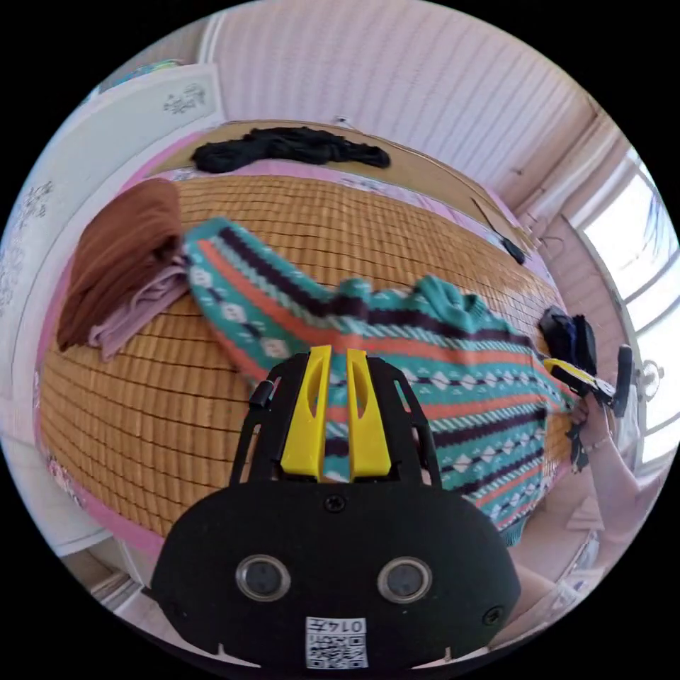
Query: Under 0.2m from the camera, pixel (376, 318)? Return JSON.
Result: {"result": false}
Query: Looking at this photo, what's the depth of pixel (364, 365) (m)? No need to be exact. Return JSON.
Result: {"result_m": 0.11}
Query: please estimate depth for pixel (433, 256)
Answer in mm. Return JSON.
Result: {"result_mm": 448}
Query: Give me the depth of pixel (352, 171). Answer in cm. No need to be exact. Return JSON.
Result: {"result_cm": 55}
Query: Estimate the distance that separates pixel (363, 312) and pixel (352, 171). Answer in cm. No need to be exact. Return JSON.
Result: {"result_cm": 63}
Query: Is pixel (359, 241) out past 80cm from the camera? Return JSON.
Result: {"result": false}
